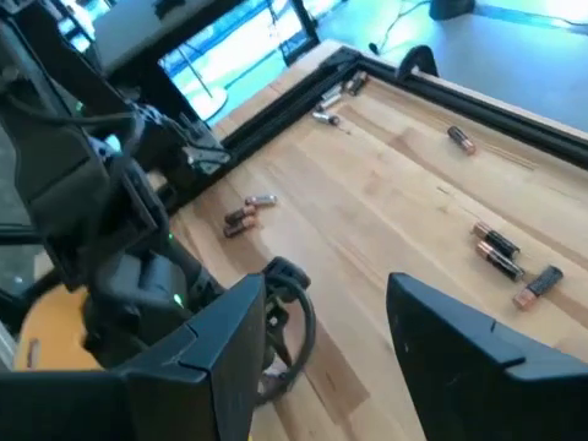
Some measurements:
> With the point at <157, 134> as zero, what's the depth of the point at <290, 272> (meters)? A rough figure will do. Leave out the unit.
-0.23
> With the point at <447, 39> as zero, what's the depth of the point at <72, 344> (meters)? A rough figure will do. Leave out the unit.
-1.57
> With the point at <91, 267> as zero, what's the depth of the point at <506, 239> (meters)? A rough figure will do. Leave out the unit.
0.14
